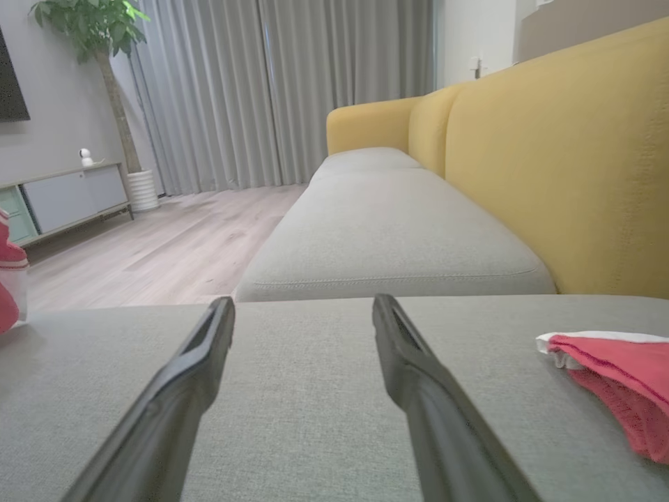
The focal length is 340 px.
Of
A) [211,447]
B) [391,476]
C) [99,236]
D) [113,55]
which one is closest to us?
[391,476]

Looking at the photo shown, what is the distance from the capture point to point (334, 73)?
340.5 cm

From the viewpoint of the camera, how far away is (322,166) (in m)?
2.136

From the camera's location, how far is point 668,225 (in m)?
0.465

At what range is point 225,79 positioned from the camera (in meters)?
3.464

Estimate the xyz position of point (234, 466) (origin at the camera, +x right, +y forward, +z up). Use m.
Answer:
(-0.065, 0.207, -0.141)

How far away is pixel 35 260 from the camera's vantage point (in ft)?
6.535

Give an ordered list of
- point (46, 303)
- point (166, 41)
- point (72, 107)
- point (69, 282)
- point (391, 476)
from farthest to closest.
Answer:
point (166, 41) > point (72, 107) > point (69, 282) > point (46, 303) > point (391, 476)

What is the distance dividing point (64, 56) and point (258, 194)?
1920 mm

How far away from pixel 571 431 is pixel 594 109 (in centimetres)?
49.1

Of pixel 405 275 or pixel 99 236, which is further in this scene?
pixel 99 236

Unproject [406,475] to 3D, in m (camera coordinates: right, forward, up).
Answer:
(0.044, 0.200, -0.135)

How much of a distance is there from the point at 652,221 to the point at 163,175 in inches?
166.04

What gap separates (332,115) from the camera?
9.059ft

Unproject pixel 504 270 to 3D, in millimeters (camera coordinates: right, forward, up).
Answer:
(271, 578, -32)

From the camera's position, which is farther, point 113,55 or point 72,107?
point 113,55

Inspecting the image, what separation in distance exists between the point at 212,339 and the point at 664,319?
470mm

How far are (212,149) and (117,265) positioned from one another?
229.1 cm

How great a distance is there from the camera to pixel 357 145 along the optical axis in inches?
107.42

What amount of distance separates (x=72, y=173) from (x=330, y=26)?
2.532 metres

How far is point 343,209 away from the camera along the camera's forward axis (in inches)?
35.24

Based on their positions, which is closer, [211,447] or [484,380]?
[211,447]

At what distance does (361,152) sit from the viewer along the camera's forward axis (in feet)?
7.840
